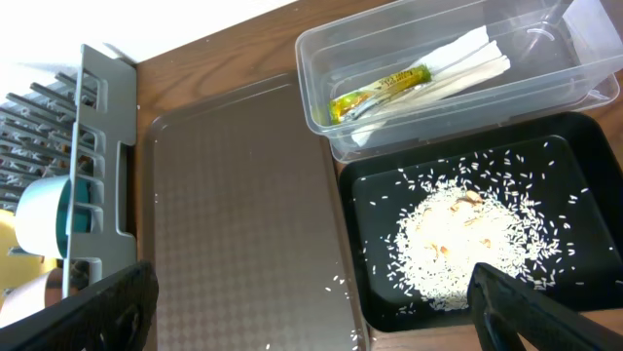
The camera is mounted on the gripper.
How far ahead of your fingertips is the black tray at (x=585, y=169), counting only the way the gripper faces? 9.3 inches
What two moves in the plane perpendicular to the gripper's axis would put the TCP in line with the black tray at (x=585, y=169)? right by 11.6 inches, down by 2.5 inches
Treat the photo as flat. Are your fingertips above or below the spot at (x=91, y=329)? above
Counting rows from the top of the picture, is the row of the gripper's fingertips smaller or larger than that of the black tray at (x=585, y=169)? larger
